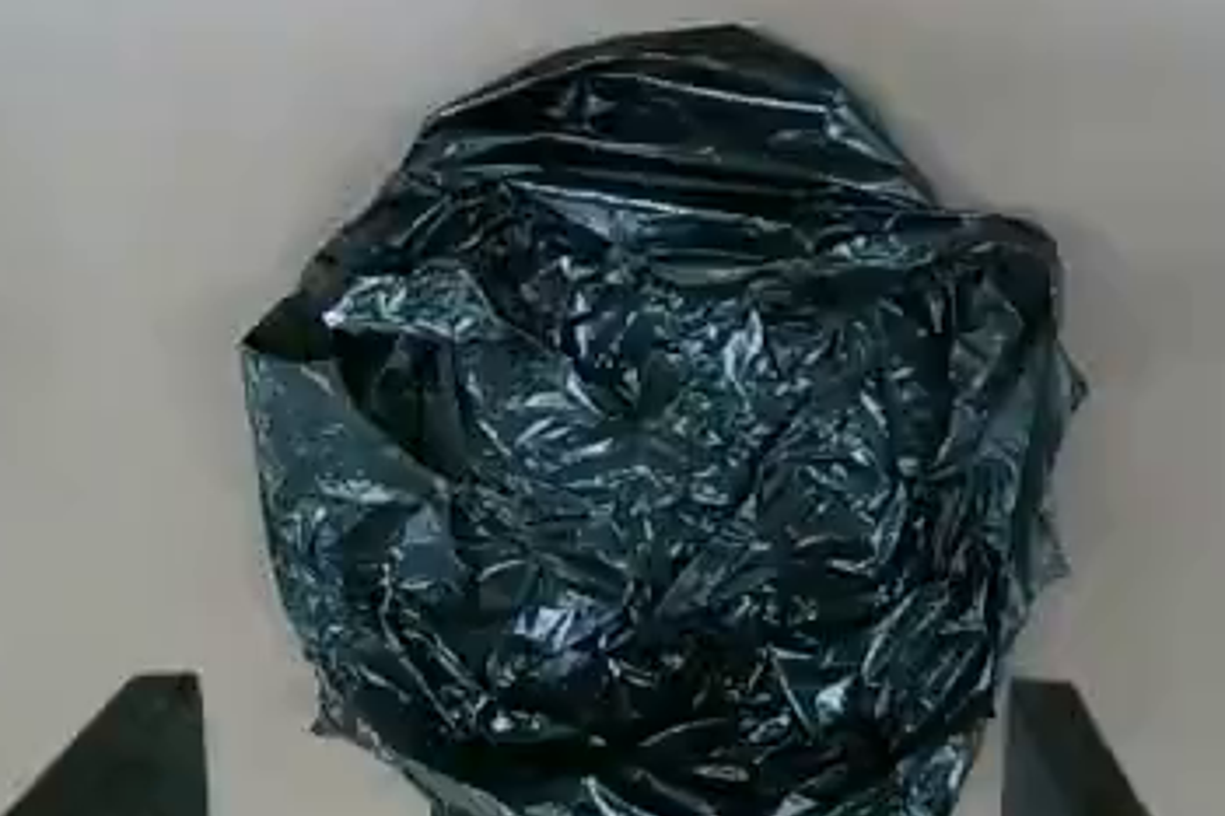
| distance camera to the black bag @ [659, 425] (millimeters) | 565 |
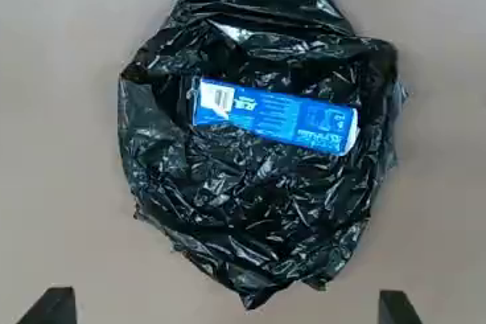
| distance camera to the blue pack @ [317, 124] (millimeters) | 575 |
